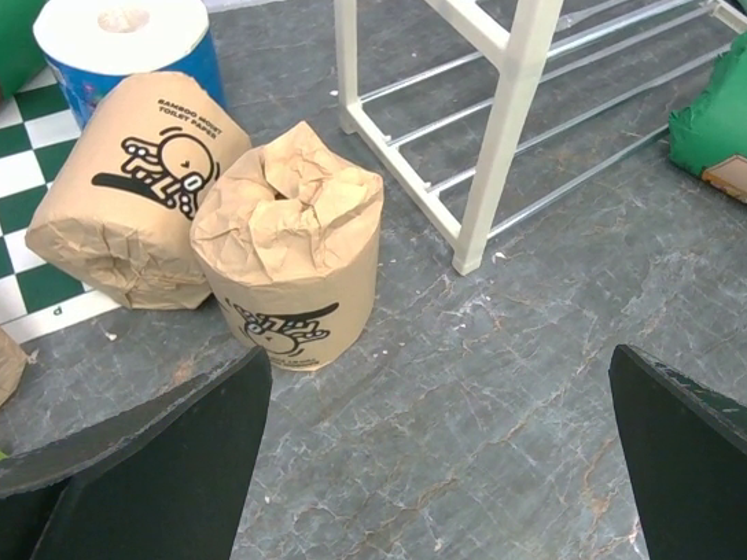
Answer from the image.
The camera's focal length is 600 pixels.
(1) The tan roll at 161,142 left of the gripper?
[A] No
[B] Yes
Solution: B
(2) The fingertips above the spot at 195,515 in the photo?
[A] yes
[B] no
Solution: A
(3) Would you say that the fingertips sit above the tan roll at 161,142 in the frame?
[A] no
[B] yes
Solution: A
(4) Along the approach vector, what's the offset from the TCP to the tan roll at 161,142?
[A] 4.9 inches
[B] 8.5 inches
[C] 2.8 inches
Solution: B
